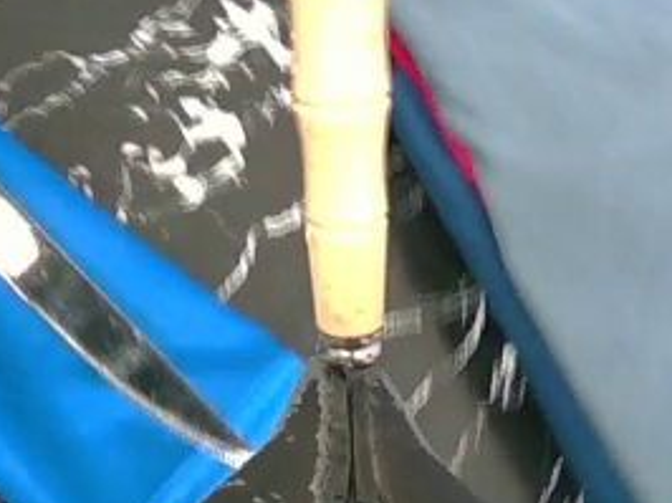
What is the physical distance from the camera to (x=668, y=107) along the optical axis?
0.385m

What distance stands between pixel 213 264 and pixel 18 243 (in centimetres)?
6.6

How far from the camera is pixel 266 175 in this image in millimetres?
361

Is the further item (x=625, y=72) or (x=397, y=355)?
(x=625, y=72)

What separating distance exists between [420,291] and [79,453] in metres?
0.139

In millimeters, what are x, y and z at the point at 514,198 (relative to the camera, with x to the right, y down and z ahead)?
(63, -19, 349)

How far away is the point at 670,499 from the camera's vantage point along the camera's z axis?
31.6 cm

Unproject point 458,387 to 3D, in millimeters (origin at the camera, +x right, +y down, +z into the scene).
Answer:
(44, 48, 349)

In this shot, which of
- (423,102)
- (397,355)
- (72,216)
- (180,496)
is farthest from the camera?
(423,102)

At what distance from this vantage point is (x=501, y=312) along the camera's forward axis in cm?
35.6

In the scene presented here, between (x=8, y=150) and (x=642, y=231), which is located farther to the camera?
(x=642, y=231)

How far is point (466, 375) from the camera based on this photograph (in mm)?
352

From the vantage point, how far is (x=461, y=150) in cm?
35.7

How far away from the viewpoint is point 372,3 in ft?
0.360

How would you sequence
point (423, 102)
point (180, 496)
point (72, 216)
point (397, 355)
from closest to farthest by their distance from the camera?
point (180, 496) → point (72, 216) → point (397, 355) → point (423, 102)

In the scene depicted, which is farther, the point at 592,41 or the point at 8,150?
the point at 592,41

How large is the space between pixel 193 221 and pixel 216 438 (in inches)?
3.32

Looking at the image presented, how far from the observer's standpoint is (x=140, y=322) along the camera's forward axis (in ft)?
0.992

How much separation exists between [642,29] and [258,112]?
0.539 ft

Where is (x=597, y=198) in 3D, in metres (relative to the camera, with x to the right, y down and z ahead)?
(0.094, -0.019, 0.355)

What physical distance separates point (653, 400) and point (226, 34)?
20.7cm

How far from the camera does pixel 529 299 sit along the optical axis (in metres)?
0.339

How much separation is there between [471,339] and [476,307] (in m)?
0.014
